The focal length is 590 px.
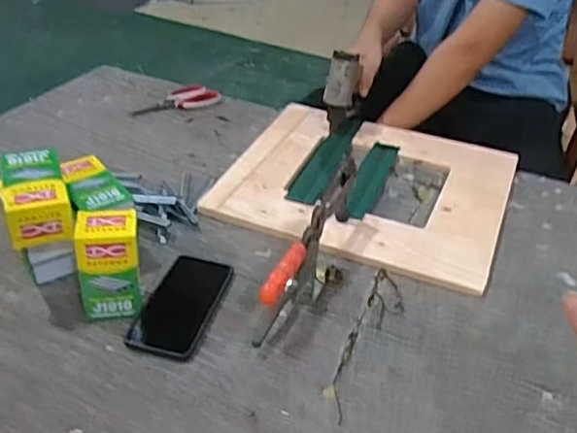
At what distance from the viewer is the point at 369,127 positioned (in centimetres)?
110.4

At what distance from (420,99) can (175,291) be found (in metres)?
0.63

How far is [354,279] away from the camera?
0.77m

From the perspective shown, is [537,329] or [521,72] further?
[521,72]

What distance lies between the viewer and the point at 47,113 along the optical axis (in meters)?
1.08

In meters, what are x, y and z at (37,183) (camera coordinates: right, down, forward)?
(-0.271, -0.036, 0.638)

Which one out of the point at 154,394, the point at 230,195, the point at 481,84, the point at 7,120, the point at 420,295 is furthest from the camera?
the point at 481,84

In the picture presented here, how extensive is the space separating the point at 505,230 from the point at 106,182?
57.4cm

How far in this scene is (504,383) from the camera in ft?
2.13

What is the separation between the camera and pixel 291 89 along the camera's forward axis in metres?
2.53

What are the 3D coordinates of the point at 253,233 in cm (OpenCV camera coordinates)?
(-5.0, 2.4, 83.2)

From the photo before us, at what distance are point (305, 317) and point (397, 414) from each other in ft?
0.52

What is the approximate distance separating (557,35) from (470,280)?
74.1cm

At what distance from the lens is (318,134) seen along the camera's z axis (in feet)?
3.48

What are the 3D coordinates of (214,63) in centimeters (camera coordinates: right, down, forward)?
(-33.3, -68.6, 264.7)

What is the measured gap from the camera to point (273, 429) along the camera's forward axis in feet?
1.90

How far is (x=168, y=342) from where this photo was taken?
65.6cm

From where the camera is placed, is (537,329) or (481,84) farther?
(481,84)

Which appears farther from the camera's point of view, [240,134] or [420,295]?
[240,134]

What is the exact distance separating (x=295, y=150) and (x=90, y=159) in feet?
1.18

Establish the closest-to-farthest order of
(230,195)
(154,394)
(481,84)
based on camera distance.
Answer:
(154,394) → (230,195) → (481,84)

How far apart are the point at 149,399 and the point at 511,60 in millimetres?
997

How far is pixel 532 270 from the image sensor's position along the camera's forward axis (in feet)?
2.68
